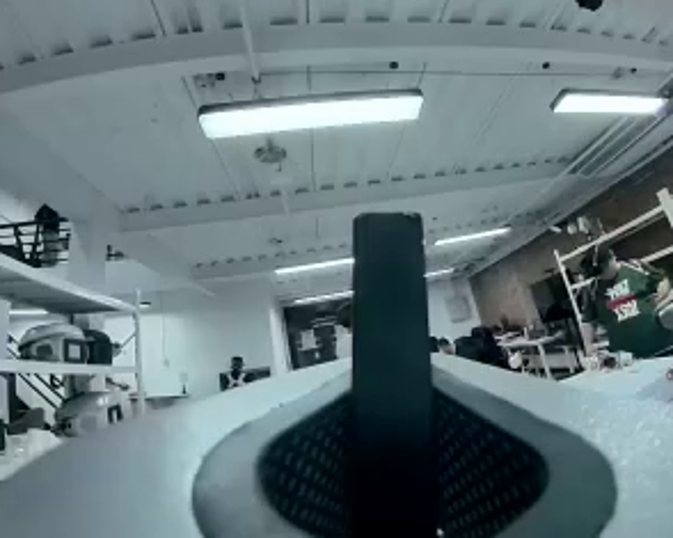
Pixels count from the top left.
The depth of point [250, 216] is 10.8 feet.
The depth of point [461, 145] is 9.6 feet.
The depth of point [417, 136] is 8.8 feet.
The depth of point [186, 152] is 8.1 feet.
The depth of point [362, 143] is 8.8 feet.
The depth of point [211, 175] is 9.4 feet.
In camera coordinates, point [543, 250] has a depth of 15.9 feet.
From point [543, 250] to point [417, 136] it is 11.3 feet.
